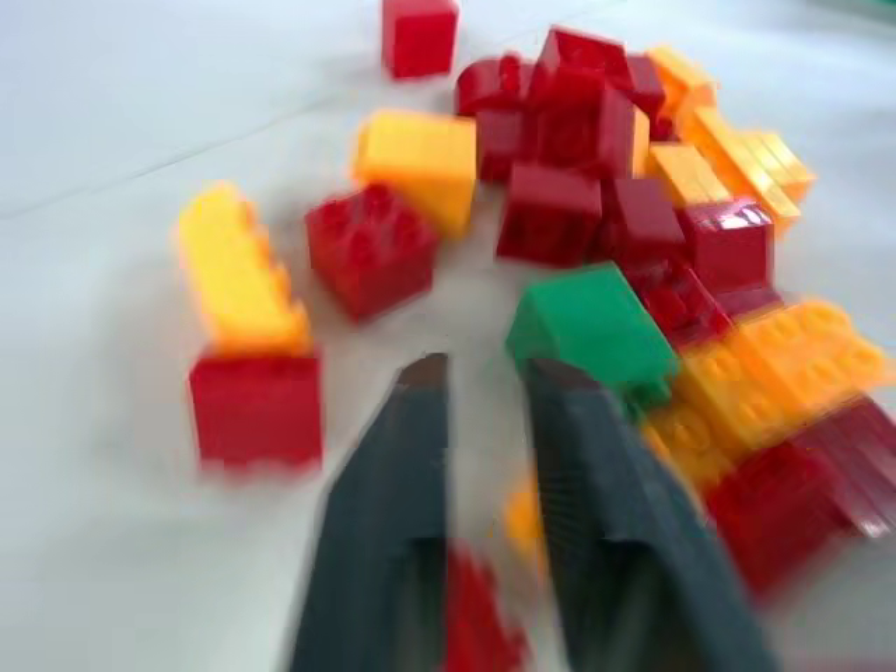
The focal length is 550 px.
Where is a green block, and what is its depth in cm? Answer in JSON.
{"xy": [583, 318], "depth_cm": 15.2}
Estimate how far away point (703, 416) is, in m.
0.149
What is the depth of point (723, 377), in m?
0.150
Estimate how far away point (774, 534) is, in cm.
12.5
